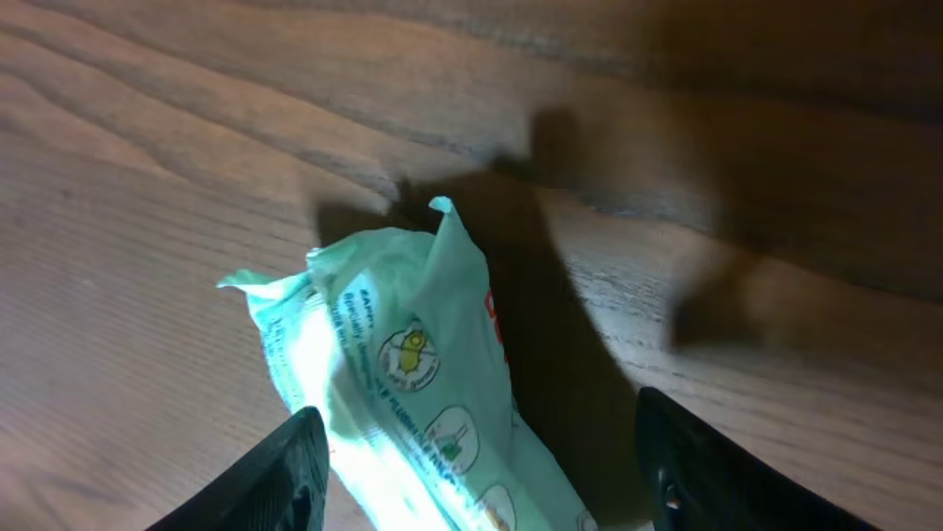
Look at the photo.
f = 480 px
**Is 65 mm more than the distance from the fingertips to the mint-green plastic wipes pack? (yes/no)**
yes

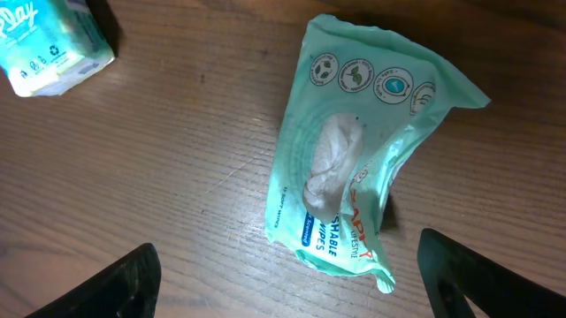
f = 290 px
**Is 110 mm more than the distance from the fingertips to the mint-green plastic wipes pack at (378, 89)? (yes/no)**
yes

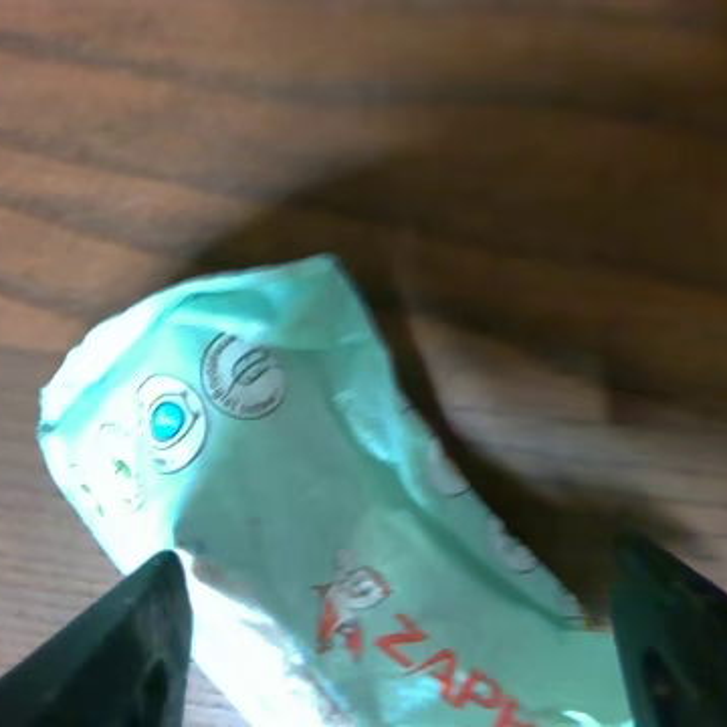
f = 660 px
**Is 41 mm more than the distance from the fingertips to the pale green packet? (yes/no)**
yes

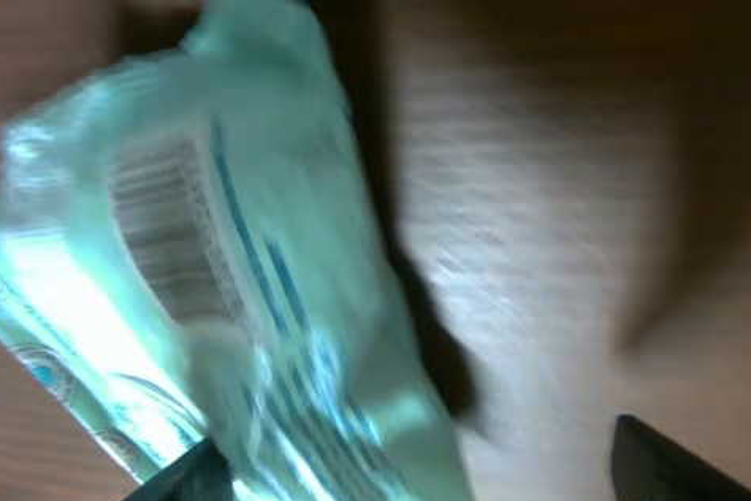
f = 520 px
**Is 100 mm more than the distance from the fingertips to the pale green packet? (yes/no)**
yes

